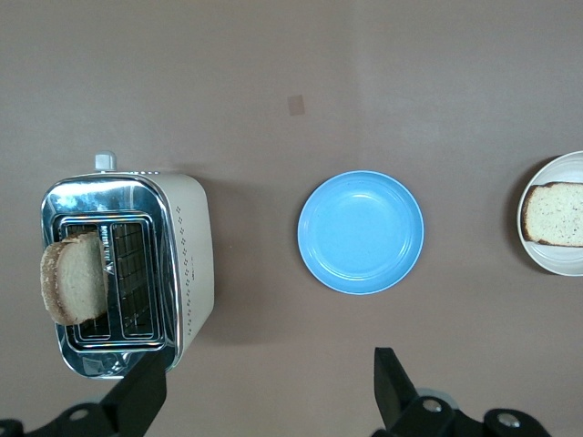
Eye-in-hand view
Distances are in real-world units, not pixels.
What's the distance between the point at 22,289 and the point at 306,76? approximately 23.6 inches
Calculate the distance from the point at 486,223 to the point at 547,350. approximately 10.0 inches
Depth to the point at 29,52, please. approximately 21.6 inches
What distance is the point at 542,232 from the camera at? approximately 21.9 inches
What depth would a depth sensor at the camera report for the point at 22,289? approximately 23.7 inches
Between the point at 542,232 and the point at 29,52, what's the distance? approximately 33.7 inches
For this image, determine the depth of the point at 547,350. approximately 23.8 inches
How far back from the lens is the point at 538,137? approximately 21.9 inches
